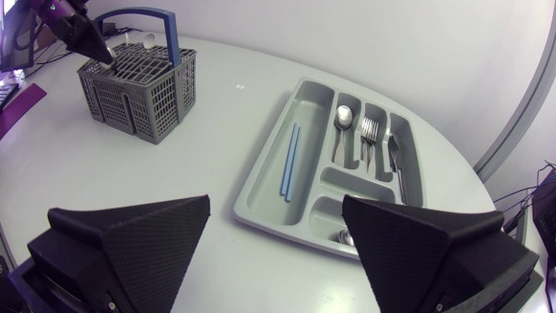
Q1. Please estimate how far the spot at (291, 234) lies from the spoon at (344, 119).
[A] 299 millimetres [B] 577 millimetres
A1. A

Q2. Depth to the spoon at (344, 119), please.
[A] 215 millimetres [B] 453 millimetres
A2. B

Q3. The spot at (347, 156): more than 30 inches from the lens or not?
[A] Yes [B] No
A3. B

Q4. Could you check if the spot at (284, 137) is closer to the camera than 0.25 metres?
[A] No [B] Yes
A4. A

